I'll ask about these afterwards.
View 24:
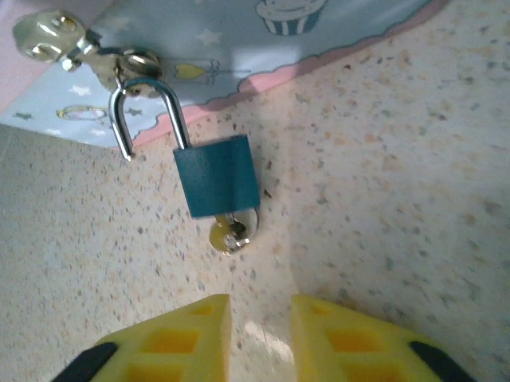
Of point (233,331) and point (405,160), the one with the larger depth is point (233,331).
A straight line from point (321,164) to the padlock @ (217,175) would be 3.3 centimeters long.
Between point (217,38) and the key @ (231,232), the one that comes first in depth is point (217,38).
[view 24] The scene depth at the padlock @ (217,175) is 9.7 centimeters.
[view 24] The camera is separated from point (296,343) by 8.2 centimeters.
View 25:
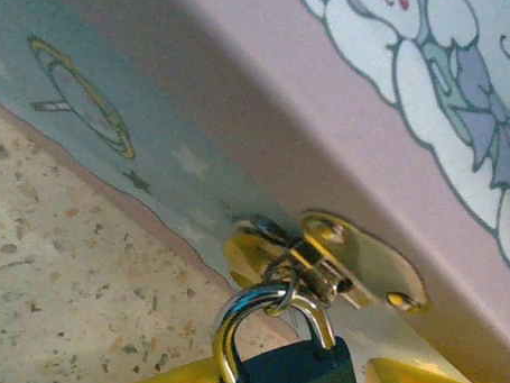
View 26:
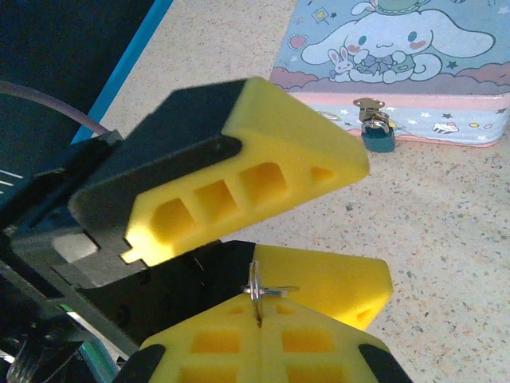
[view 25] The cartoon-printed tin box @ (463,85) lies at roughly 5.7 centimeters from the camera.
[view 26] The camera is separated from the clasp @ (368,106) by 23.1 centimeters.
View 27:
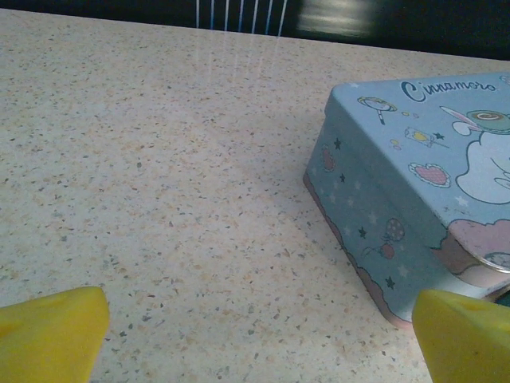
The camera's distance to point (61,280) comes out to 16.2 centimeters.
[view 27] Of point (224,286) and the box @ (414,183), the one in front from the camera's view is the box @ (414,183).
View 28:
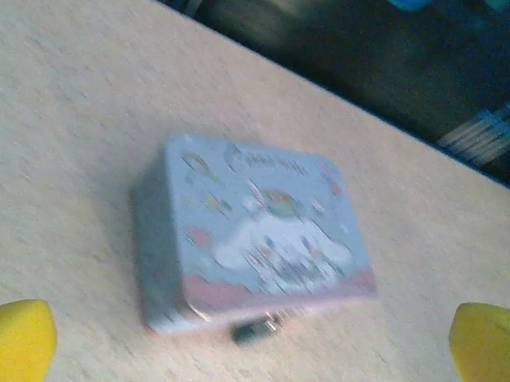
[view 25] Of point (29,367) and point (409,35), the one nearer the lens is point (409,35).
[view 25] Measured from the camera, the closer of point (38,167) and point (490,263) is point (490,263).
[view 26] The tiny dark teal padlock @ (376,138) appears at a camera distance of 25.6 centimeters.
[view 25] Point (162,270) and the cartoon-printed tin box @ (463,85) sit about 7.9 centimeters from each other.
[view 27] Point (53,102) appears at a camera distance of 25.6 centimeters.
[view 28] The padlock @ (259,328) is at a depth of 31.1 centimeters.
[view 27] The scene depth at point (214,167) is 23.2 centimeters.
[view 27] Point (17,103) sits 24.8 centimeters from the camera.
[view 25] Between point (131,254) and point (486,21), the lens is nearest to point (486,21).
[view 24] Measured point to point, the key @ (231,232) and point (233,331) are 3.6 centimeters apart.
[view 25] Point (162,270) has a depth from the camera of 10.8 centimeters.
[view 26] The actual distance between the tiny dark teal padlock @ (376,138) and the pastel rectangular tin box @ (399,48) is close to 6.9 centimeters.
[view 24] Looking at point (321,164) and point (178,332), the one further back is point (321,164).
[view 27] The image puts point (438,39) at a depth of 46.5 centimeters.
